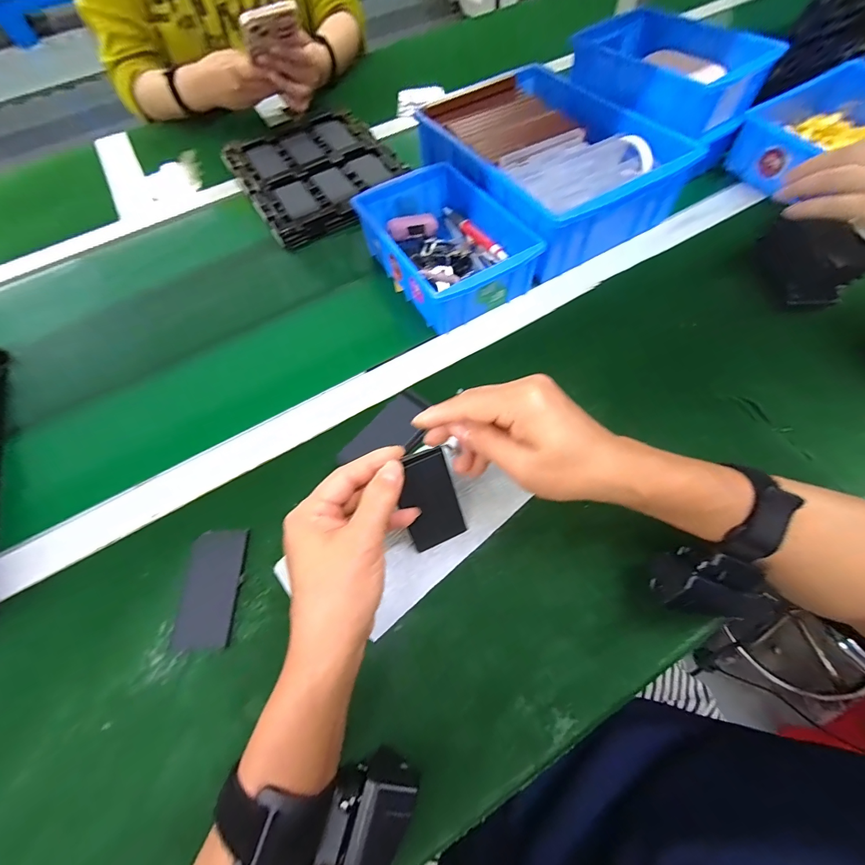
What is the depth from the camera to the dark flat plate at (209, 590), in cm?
30.2
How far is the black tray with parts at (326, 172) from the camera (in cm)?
57.8
